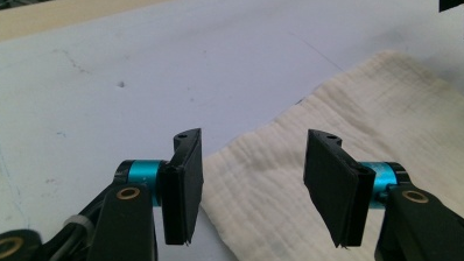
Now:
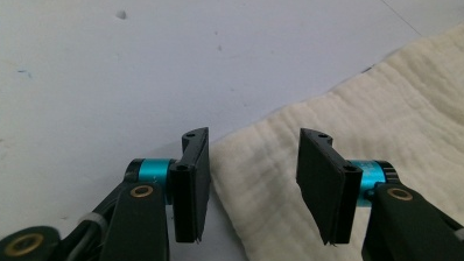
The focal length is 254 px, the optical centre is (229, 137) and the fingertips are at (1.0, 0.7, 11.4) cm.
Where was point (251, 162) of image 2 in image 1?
[217, 175]
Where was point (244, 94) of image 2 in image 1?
[210, 130]
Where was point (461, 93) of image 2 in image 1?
[363, 111]
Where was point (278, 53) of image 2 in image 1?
[233, 97]
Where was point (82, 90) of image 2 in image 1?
[99, 141]
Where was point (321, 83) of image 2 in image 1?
[264, 115]
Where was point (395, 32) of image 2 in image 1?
[320, 70]
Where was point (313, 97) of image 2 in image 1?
[259, 127]
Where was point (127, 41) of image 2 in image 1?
[127, 103]
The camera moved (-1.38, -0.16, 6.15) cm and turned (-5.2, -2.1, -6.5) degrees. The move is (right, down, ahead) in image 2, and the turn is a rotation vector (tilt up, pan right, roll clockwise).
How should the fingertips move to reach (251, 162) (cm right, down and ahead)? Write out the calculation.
Match in image 1: (217, 175)
Lens distortion: small
Without the rotation = (217, 175) rotated by (5.2, 2.1, 6.5) degrees = (223, 151)
Disparity in x = 223 - 251 = -28 px
Pixels from centre = 223 - 229 = -6 px
Depth = (focal length · move right - pixels from centre · move ahead) / disparity = (254 · (-1.38) - (-6) · 6.15) / (-28) = (-350.52 - (-36.9)) / (-28) = -313.62 / (-28) = 11.2 cm
Right of the camera = (x - centre x) · depth / focal length = (251 - 229) · 11.2 / 254 = 1.0 cm
Down from the camera = (y - centre y) · depth / focal length = (162 - 137) · 11.2 / 254 = 1.1 cm
Offset = (right, down, depth) - fingertips = (1.0, 1.1, 11.2) - (1.0, 0.7, 11.4) = (0.0, 0.4, -0.2) cm
Is that point where the fingertips would close? yes
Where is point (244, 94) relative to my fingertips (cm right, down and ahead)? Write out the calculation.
Match in image 1: (210, 130)
Lens distortion: small
Without the rotation = (210, 130) rotated by (5.2, 2.1, 6.5) degrees = (221, 105)
Disparity in x = 221 - 244 = -23 px
Pixels from centre = 221 - 229 = -8 px
Depth = (focal length · move right - pixels from centre · move ahead) / disparity = (254 · (-1.38) - (-8) · 6.15) / (-23) = (-350.52 - (-49.2)) / (-23) = -301.32 / (-23) = 13.1 cm
Right of the camera = (x - centre x) · depth / focal length = (244 - 229) · 13.1 / 254 = 0.8 cm
Down from the camera = (y - centre y) · depth / focal length = (94 - 137) · 13.1 / 254 = -2.2 cm
Offset = (right, down, depth) - fingertips = (0.8, -2.2, 13.1) - (1.0, 0.7, 11.4) = (-0.2, -2.9, 1.7) cm
Is that point where the fingertips would close? no
